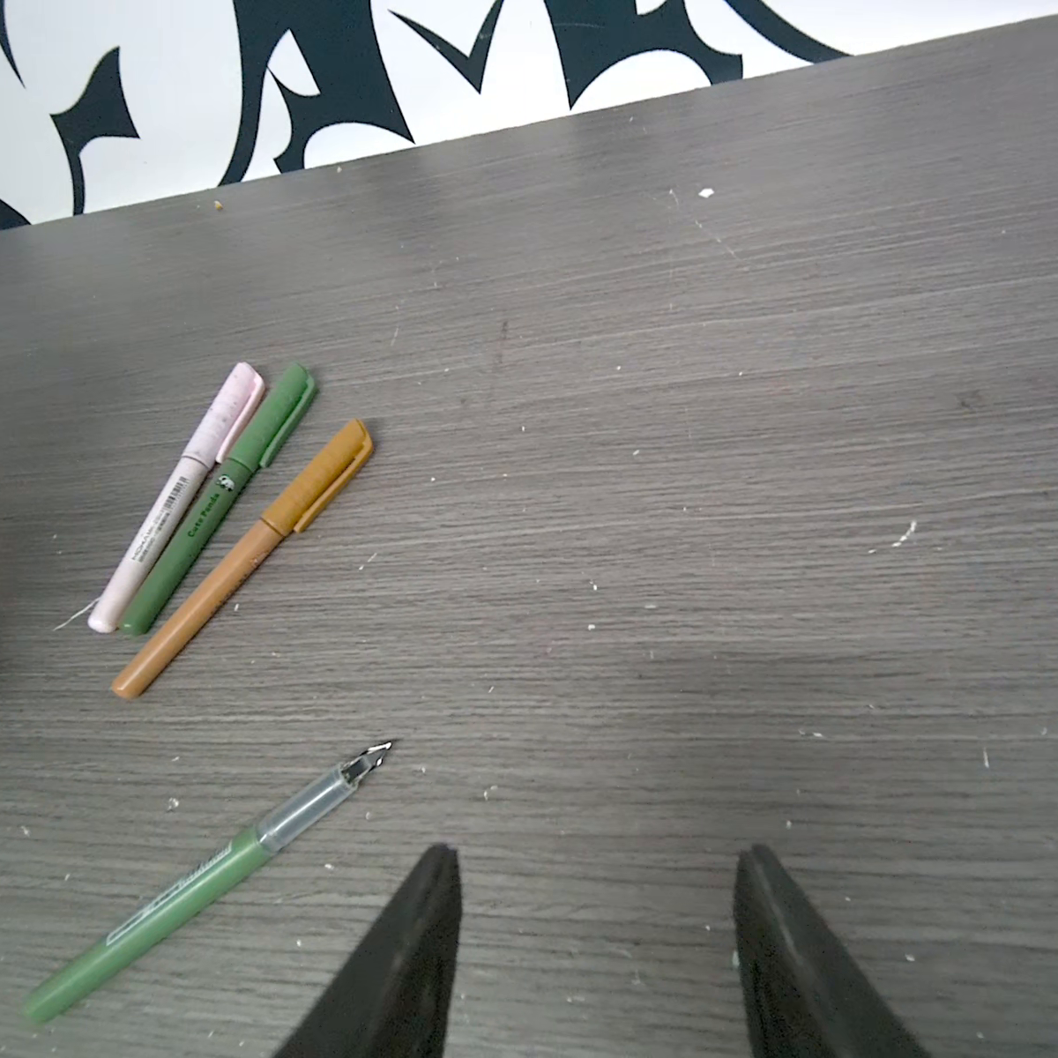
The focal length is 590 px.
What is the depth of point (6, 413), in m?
0.363
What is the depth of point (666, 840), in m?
0.170
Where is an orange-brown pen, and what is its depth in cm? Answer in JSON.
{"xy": [329, 472], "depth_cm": 26.1}
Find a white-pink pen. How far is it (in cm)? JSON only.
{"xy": [222, 424], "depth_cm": 29.5}
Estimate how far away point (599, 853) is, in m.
0.172
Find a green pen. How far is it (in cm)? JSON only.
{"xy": [281, 409], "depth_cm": 29.1}
